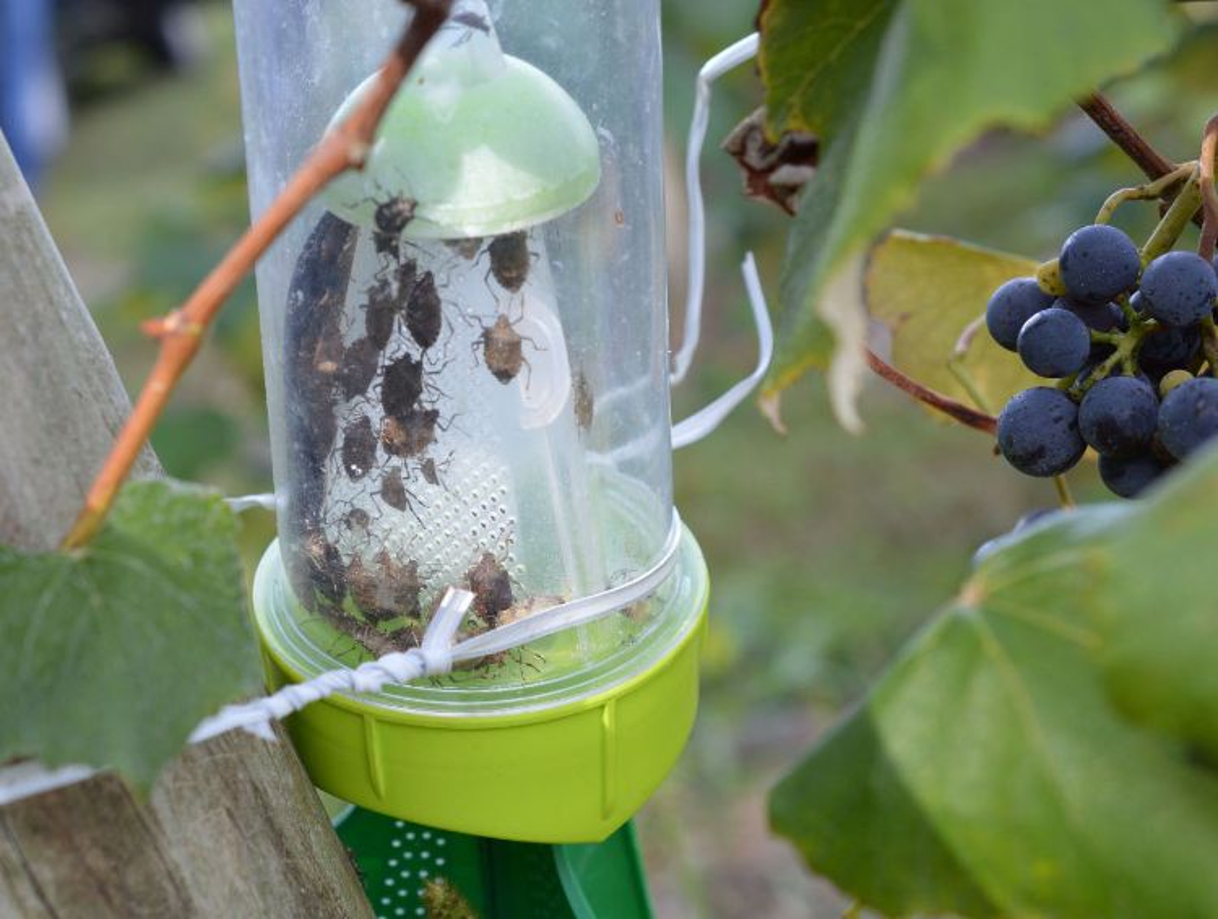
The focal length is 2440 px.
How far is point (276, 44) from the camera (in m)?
0.479
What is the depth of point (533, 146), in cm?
44.0
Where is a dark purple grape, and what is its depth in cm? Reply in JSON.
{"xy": [1040, 432], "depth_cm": 44.1}
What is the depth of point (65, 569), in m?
0.384
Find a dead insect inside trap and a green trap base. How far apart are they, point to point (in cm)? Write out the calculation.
Dead insect inside trap: pixel (424, 312), depth ≈ 46.9 cm
Green trap base: pixel (504, 729), depth ≈ 46.3 cm
Gap in the image plane ≈ 8.1 cm
Depth gap = 46.9 - 46.3 = 0.6 cm
Straight-line distance = sqrt(gap in the image plane^2 + depth gap^2) = sqrt(8.1^2 + 0.6^2) = 8.1 cm
